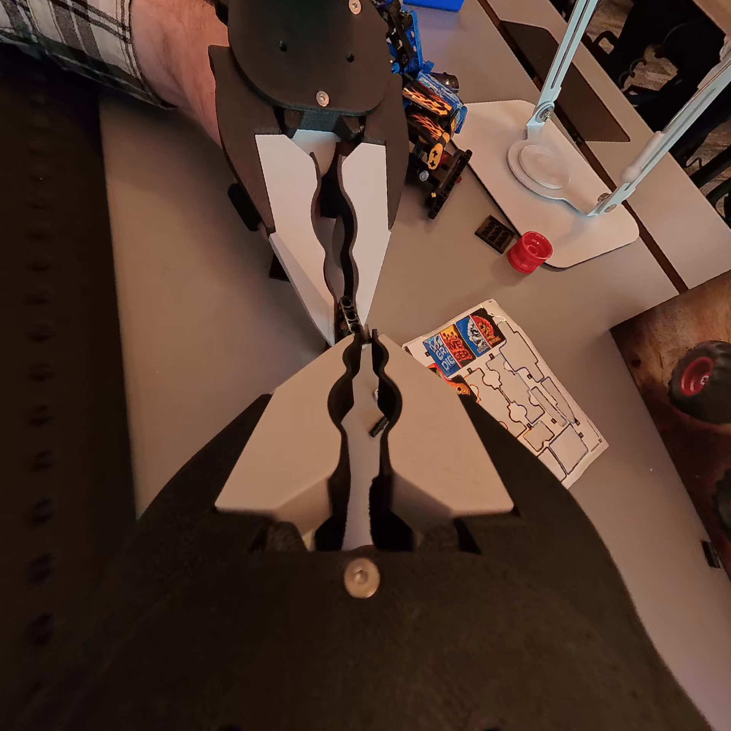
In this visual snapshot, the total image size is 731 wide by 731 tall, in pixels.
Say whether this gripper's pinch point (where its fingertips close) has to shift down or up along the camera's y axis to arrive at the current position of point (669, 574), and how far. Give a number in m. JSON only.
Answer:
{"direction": "down", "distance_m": 0.157}

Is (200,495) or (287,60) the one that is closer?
(200,495)

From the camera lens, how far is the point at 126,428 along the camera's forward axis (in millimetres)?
162

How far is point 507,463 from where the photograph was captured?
0.241 ft

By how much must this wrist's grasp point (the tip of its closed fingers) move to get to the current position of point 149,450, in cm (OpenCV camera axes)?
(-11.7, 6.1, 1.3)

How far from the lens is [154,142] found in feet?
0.779

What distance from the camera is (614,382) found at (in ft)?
0.853

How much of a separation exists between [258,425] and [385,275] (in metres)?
0.190

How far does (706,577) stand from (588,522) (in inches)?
10.72

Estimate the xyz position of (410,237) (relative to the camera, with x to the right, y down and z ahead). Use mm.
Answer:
(39, -111, 266)

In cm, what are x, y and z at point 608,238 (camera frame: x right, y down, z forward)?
(25.9, -13.5, 32.6)

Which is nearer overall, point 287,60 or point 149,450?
point 287,60

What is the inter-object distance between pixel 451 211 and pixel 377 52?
6.47 inches

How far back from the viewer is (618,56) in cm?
148.8

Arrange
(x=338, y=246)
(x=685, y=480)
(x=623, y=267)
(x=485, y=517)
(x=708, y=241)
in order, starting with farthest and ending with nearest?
(x=708, y=241) > (x=623, y=267) > (x=685, y=480) > (x=338, y=246) > (x=485, y=517)

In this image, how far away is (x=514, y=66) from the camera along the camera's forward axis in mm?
422

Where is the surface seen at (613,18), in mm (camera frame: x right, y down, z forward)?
(1674, -2339, 2070)

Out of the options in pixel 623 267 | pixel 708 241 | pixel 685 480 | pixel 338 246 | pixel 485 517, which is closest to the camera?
pixel 485 517

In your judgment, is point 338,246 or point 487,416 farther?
point 338,246

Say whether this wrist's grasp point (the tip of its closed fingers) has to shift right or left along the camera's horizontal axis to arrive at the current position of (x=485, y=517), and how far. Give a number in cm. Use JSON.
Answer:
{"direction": "right", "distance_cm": 2.4}

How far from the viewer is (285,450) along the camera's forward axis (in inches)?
2.98

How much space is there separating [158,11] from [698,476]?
1.497ft

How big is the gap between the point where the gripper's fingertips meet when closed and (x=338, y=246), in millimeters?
80

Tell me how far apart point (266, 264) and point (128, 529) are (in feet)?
0.574

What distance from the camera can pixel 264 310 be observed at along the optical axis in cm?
21.0

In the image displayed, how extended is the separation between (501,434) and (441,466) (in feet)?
0.067

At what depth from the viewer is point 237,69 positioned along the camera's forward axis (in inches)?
5.07
